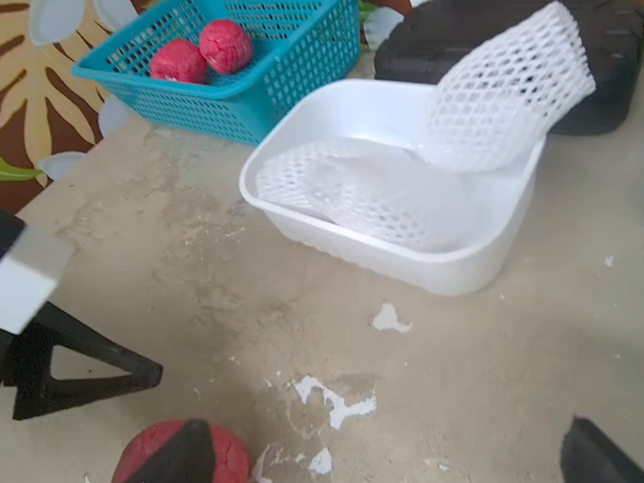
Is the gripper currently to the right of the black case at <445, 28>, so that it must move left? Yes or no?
no
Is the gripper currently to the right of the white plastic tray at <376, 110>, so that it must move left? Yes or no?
yes
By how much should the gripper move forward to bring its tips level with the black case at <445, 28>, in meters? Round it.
Around 0.41 meters to go.
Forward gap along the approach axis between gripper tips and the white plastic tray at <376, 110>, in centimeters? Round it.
Still 36 centimeters.
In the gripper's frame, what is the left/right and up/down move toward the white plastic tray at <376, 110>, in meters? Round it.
Move the gripper 0.01 meters to the left and 0.03 meters down.
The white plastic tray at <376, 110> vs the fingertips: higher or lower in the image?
In the image, the white plastic tray at <376, 110> appears higher than the fingertips.
